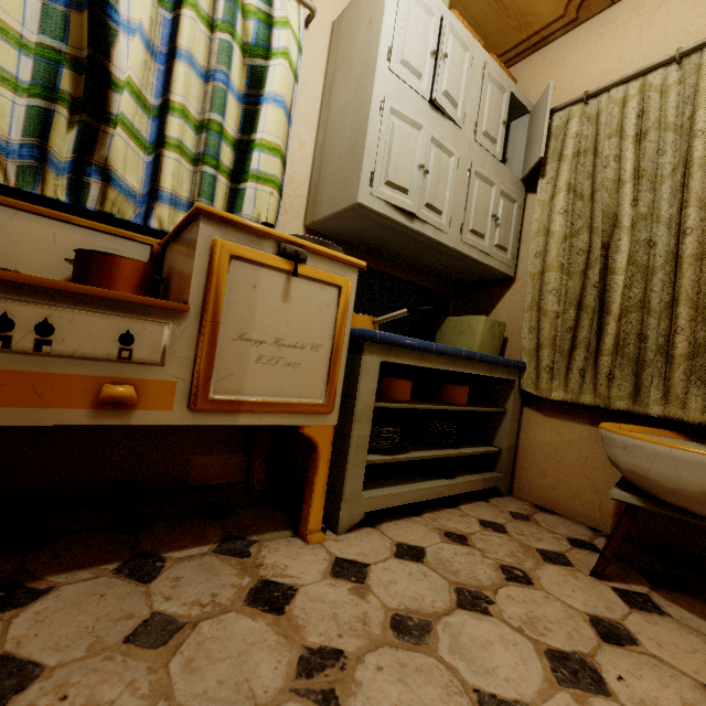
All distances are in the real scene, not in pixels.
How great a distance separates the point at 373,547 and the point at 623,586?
927mm

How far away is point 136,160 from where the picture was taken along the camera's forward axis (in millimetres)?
1375

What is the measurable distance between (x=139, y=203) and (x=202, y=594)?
4.62 ft

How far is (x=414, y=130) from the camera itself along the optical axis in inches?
65.0

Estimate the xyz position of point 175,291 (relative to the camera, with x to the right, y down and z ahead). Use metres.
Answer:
(-0.58, -0.20, 1.16)

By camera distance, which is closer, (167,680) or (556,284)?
(167,680)

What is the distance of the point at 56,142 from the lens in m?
1.24

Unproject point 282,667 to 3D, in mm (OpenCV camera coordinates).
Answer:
(-153, 688, 771)

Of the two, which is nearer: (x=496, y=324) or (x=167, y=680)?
(x=167, y=680)

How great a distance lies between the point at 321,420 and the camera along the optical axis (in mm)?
1288

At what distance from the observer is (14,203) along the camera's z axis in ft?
3.85

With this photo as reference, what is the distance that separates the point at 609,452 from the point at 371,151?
155 centimetres

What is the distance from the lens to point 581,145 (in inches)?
78.6

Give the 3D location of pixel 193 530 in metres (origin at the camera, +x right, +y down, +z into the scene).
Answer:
(-0.57, 0.64, 1.27)

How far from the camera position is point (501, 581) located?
1.21 m

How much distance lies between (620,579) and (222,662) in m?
1.43

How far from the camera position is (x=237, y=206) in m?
1.58

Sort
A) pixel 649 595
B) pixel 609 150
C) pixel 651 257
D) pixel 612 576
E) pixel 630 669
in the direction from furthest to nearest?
pixel 609 150 > pixel 651 257 > pixel 612 576 > pixel 649 595 > pixel 630 669

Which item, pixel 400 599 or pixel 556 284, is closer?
pixel 400 599

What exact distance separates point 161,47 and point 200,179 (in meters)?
0.52

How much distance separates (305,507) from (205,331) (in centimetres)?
76

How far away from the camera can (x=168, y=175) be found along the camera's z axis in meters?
1.43

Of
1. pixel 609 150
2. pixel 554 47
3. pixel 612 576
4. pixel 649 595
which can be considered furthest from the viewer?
pixel 554 47
